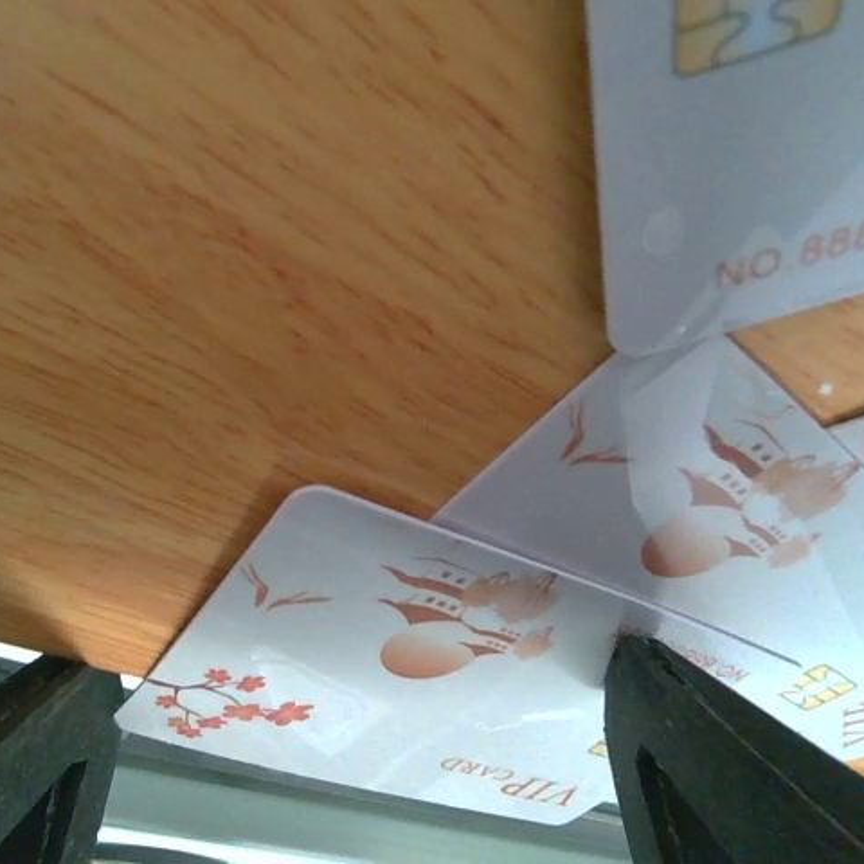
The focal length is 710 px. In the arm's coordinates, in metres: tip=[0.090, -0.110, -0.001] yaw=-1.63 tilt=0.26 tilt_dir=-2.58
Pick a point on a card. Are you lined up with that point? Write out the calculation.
Card: pixel (769, 179)
Where the gripper would land: (362, 676)
Offset right in the image ≈ 0.031 m
Offset up in the image ≈ 0.067 m
Image right, in the arm's axes = (cos(yaw), sin(yaw)) = (cos(-1.63), sin(-1.63)) = (-0.059, -0.998)
Image up, in the arm's axes = (-sin(yaw), cos(yaw)) = (0.998, -0.059)
Move = offset right × image right + offset up × image up = 0.031 × (-0.059, -0.998) + 0.067 × (0.998, -0.059) = (0.065, -0.035) m
Target = tip + move = (0.090, -0.110) + (0.065, -0.035) = (0.155, -0.145) m
Length of the move = √(0.065² + (-0.035)²) = 0.074 m
Lined up (within 0.02 m)? 0.074 ≥ 0.02, so no
